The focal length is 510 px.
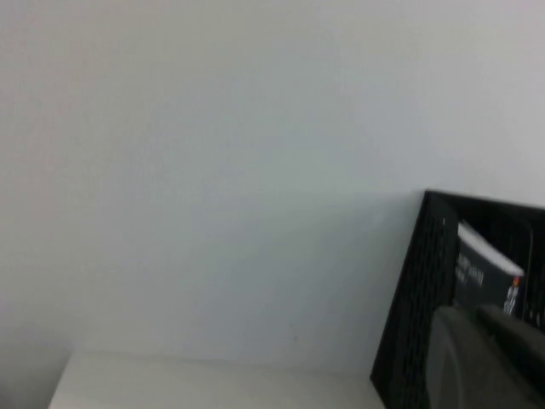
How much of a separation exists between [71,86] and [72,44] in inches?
1.56

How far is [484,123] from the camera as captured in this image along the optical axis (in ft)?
1.994

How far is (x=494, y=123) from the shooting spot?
610 millimetres

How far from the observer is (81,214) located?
0.556m

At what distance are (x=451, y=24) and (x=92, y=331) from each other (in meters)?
0.532

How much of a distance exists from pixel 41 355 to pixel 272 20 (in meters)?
0.455

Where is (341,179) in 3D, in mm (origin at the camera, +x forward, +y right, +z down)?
(601, 85, -38)

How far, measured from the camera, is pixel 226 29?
525 millimetres

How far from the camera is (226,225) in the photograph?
1.946 feet

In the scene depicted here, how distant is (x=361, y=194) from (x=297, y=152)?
0.095m

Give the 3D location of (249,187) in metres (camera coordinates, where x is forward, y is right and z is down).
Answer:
(0.584, -0.023, -0.027)

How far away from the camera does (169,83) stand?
531 mm

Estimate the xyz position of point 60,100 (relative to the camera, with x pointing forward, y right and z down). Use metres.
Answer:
(0.515, -0.208, -0.111)

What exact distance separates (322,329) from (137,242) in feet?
0.846

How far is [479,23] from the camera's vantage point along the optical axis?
0.572 metres

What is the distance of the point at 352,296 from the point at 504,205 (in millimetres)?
214

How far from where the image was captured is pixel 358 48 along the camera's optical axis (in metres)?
0.560

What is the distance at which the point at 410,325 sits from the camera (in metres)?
0.611
